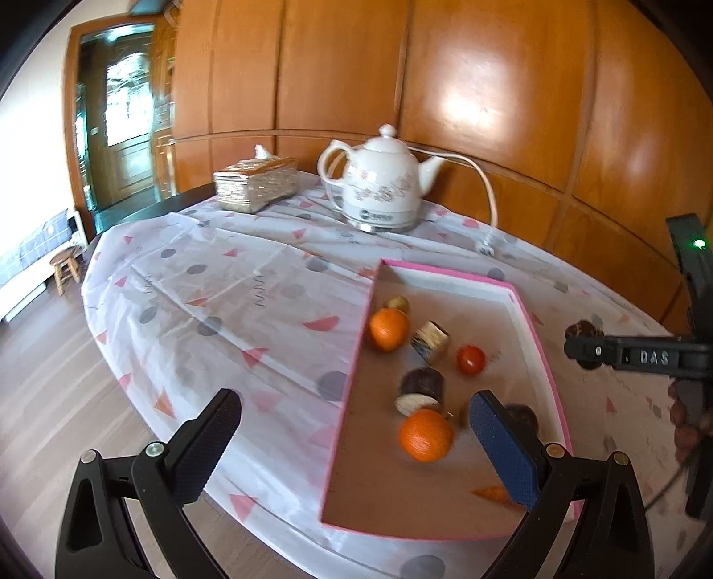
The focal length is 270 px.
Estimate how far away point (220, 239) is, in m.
0.427
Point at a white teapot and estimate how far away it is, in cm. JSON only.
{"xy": [383, 187], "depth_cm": 42.7}
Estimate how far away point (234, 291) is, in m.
0.319
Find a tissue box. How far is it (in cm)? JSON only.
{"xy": [255, 184], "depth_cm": 50.0}
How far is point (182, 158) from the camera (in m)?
0.946
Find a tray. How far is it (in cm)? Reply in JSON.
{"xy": [542, 356], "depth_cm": 22.8}
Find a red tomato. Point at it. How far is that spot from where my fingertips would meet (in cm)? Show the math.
Where the fingertips would meet: at (354, 381), depth ≈ 13.1 cm
Red tomato: at (471, 360), depth ≈ 23.1 cm
Forward = object depth − fingertip depth = 23.1 − 13.1 = 10.0 cm
Right of the fingertips ≈ 10.7 cm
Down from the fingertips ≈ 1.0 cm
Total distance = √(forward² + right² + down²) = √(10.0² + 10.7² + 1.0²) = 14.7 cm
